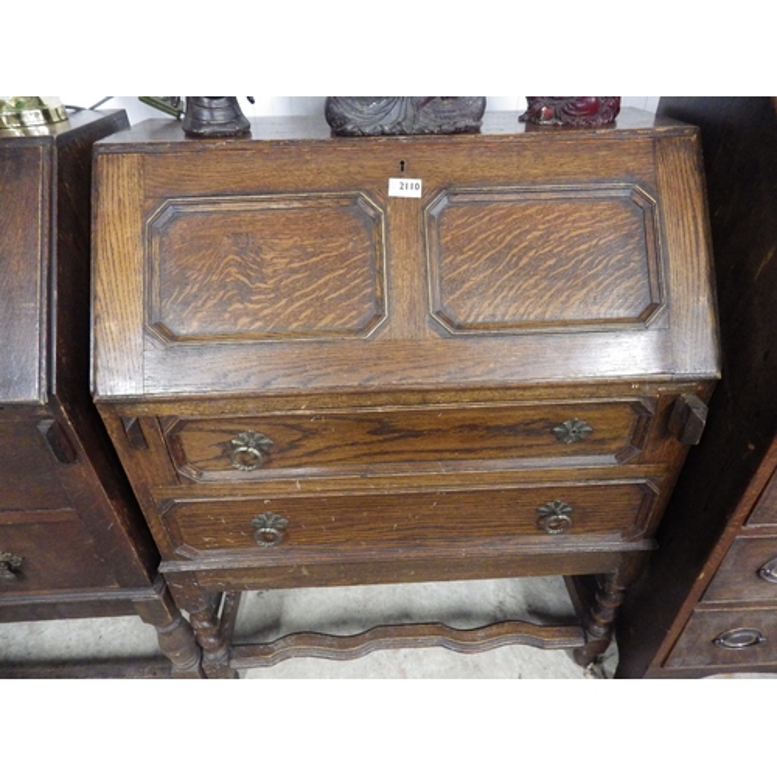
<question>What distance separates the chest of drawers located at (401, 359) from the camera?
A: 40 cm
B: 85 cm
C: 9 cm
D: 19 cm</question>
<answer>B: 85 cm</answer>
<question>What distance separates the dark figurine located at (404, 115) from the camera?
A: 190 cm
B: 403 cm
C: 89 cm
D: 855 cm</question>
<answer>C: 89 cm</answer>
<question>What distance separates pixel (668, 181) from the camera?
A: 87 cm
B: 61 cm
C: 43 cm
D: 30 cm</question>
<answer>A: 87 cm</answer>
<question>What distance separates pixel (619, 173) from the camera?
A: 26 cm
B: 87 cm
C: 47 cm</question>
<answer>B: 87 cm</answer>
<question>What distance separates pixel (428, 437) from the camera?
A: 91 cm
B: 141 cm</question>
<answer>A: 91 cm</answer>
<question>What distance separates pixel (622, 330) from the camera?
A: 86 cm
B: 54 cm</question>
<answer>A: 86 cm</answer>
